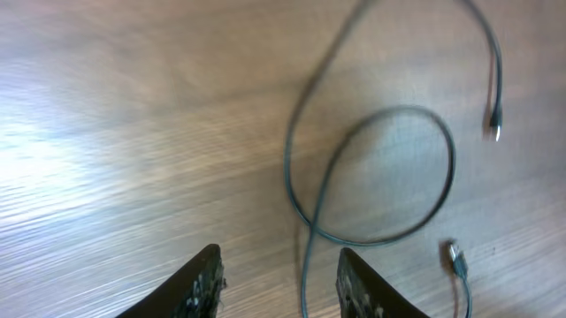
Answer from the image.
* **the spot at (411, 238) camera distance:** 25 centimeters
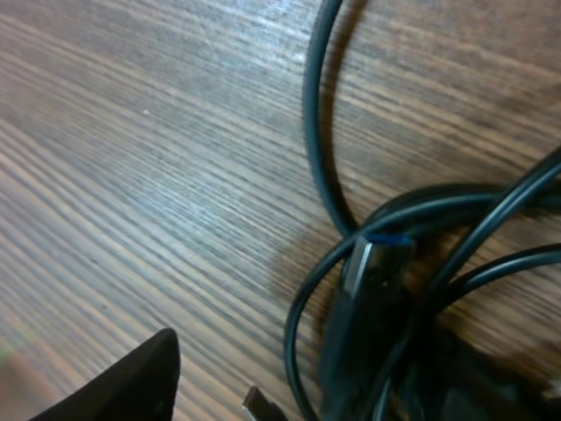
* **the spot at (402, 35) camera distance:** 8 centimeters
